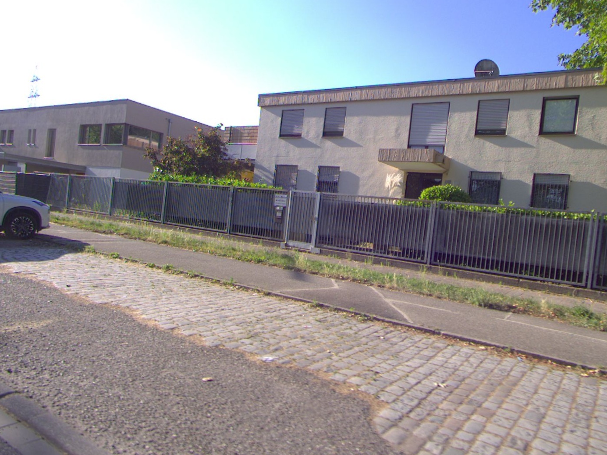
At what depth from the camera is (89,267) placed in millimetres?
8662

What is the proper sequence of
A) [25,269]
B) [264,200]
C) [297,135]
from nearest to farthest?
[25,269] → [264,200] → [297,135]

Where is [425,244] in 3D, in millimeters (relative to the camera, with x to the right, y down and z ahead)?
(3671, 499, 12693)

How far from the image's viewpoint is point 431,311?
6857 mm

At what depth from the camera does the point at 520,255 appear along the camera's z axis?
36.3 feet

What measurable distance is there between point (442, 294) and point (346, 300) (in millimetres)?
2387

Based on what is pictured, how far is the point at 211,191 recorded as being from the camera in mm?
18380

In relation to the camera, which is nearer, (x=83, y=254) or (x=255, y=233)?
(x=83, y=254)

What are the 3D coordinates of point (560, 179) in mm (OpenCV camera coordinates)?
(9275, -1681, 14758)

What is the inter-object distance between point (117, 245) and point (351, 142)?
11.5 meters

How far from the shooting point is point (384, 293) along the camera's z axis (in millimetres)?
8191

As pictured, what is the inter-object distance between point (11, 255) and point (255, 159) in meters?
15.1

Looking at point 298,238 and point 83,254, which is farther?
point 298,238

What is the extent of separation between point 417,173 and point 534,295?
9.33 m

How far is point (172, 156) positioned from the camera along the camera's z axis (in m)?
23.5

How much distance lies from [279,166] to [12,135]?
1260 inches

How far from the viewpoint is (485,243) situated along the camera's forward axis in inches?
458

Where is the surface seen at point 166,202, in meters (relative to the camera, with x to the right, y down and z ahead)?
(-6.03, -1.08, 20.07)

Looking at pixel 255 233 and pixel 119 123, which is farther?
pixel 119 123

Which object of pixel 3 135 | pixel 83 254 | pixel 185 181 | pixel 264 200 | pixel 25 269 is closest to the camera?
pixel 25 269

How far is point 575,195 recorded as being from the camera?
566 inches

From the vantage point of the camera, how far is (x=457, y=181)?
1698cm

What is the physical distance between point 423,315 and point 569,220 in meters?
6.37
